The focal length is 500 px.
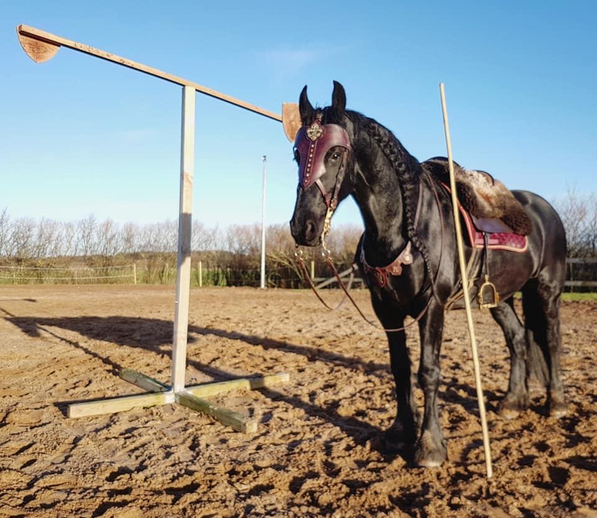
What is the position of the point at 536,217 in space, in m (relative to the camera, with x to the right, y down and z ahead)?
(2.22, -0.39, 4.71)

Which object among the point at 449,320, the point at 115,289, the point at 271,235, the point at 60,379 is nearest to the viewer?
the point at 60,379

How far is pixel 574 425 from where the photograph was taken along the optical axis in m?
4.27

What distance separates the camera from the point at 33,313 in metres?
12.1

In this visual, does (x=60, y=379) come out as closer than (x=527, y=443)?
No

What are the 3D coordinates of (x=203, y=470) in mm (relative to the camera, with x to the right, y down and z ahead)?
(-633, 1414, 3371)

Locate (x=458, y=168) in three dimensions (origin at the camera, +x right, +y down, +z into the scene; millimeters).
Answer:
(1319, -745, 4160)

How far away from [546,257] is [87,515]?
4.18m

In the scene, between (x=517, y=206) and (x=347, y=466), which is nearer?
(x=347, y=466)

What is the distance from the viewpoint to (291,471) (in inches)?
132

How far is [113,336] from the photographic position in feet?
28.9

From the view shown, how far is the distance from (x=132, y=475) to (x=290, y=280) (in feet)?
79.4

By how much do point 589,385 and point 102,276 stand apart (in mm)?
27321

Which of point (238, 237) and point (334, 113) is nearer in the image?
point (334, 113)

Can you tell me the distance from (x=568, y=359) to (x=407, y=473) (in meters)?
4.54

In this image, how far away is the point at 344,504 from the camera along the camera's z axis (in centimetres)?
286

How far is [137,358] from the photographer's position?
6988 millimetres

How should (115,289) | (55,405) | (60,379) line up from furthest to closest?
(115,289)
(60,379)
(55,405)

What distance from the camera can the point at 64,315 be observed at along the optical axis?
38.0ft

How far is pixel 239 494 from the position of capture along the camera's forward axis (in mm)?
3014

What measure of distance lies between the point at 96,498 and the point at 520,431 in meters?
3.24

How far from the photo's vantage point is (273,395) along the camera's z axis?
540cm

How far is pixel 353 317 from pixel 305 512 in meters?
9.24
